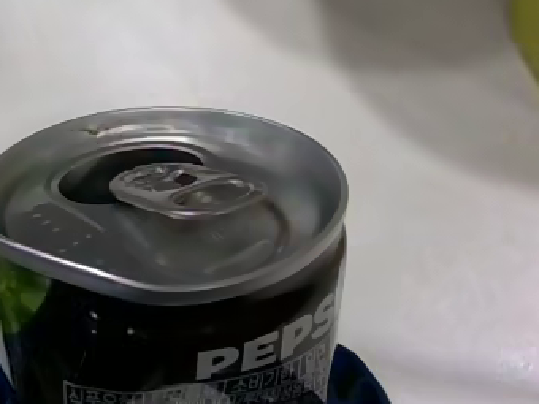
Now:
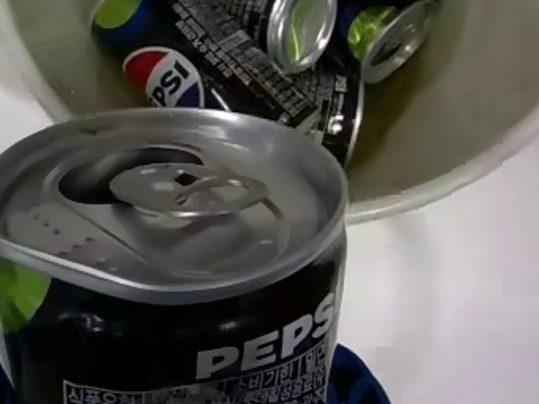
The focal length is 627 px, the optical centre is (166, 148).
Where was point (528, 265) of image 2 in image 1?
out of view
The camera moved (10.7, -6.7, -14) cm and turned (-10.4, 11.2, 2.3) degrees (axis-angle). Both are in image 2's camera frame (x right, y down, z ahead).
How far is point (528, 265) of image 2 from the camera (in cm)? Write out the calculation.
Match in image 1: out of view, so can't triangulate
Depth ≈ 39.3 cm
